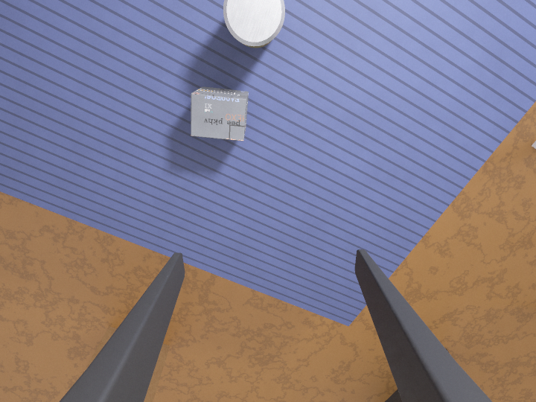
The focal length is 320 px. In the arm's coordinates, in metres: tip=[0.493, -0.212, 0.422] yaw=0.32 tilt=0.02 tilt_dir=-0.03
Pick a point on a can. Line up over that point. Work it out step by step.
Can: at (254, 20)
Spot straight below the gripper: (262, 113)
Gap right in the picture ≈ -0.006 m
Gap up in the picture ≈ 0.117 m
Picture right, in the arm's axes = (cos(yaw), sin(yaw)) = (cos(0.32), sin(0.32)) = (0.949, 0.315)
Picture up, in the arm's axes = (-sin(yaw), cos(yaw)) = (-0.315, 0.949)
Move = gap right × picture right + gap up × picture up = -0.006 × (0.949, 0.315) + 0.117 × (-0.315, 0.949) = (-0.043, 0.109) m
New position = tip + move = (0.493, -0.212) + (-0.043, 0.109) = (0.450, -0.103) m
Distance to move = √((-0.043)² + 0.109²) = 0.117 m
Lined up before the move (within 0.02 m)? 0.117 ≥ 0.02, so no
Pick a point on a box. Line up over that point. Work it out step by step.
Box: at (219, 113)
Spot straight below the gripper: (262, 113)
Gap right in the picture ≈ -0.056 m
Gap up in the picture ≈ 0.016 m
Picture right, in the arm's axes = (cos(yaw), sin(yaw)) = (cos(0.32), sin(0.32)) = (0.949, 0.315)
Picture up, in the arm's axes = (-sin(yaw), cos(yaw)) = (-0.315, 0.949)
Move = gap right × picture right + gap up × picture up = -0.056 × (0.949, 0.315) + 0.016 × (-0.315, 0.949) = (-0.058, -0.002) m
New position = tip + move = (0.493, -0.212) + (-0.058, -0.002) = (0.435, -0.214) m
Distance to move = √((-0.058)² + (-0.002)²) = 0.058 m
Lined up before the move (within 0.02 m)? 0.058 ≥ 0.02, so no
